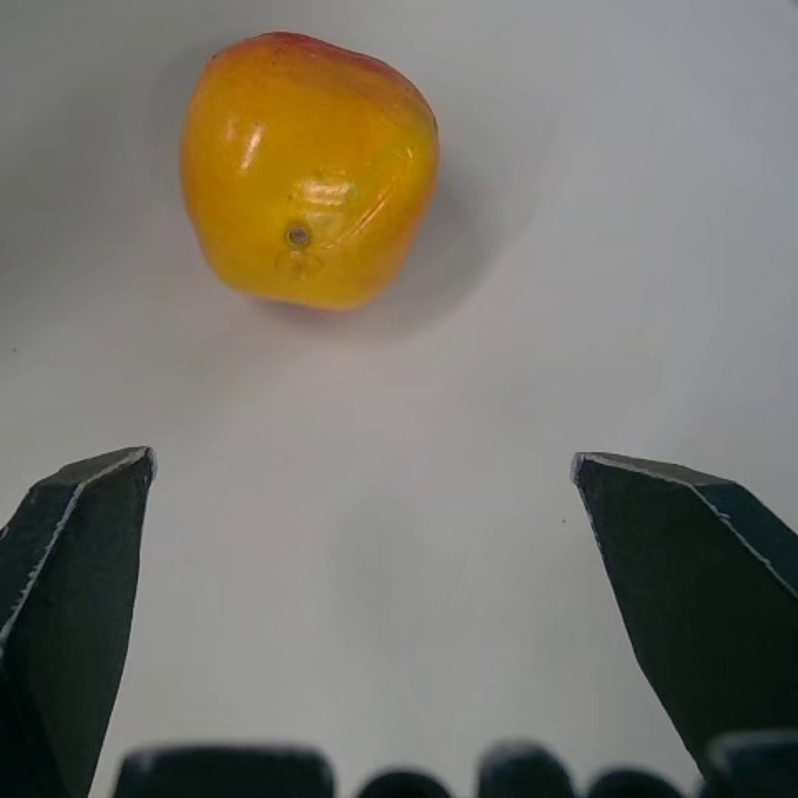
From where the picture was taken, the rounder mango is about 15 cm away.
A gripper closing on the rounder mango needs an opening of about 6 cm.
